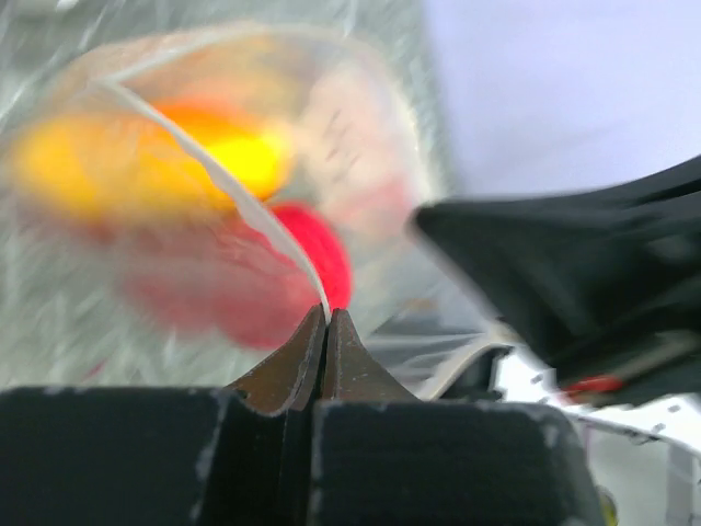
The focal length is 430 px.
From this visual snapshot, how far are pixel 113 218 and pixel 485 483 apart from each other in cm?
33.9

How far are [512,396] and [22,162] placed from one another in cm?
46.1

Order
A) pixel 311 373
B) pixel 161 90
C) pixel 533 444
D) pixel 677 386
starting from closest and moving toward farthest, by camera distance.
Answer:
pixel 533 444 < pixel 311 373 < pixel 677 386 < pixel 161 90

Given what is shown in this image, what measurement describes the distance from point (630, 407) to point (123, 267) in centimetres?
33.4

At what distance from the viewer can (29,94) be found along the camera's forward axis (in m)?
0.291

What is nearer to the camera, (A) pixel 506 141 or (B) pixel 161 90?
(B) pixel 161 90

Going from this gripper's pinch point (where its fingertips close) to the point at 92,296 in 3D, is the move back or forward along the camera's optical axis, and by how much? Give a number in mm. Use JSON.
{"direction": "forward", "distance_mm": 171}

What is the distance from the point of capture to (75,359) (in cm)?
31.2

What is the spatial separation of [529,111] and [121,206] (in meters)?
0.549

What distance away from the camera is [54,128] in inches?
11.48

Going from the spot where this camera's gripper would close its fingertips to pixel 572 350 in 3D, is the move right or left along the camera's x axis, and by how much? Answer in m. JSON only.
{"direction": "right", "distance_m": 0.092}

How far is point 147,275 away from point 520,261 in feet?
0.930

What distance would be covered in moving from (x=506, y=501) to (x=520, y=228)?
0.475 ft

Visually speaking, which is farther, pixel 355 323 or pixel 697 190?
pixel 355 323

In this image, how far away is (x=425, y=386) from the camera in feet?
1.559

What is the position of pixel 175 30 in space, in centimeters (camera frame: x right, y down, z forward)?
(-14.8, -20.1, 36.2)

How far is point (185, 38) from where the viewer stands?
0.368 metres

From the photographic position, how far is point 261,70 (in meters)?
0.421

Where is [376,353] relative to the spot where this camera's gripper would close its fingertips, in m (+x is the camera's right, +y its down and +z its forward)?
(0.040, 0.090, 0.381)

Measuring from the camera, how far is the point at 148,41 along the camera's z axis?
346 mm

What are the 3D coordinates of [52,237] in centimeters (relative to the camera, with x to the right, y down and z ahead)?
(-21.1, -2.0, 30.1)

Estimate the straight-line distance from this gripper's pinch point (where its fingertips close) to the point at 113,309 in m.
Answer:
0.254

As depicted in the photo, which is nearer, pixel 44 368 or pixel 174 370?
pixel 44 368

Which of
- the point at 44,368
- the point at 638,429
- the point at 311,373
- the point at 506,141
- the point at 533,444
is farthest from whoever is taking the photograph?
the point at 506,141

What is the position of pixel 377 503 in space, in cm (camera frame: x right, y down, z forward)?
(0.2, 1.6, 2.9)

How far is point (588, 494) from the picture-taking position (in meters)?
0.029

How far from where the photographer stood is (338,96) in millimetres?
489
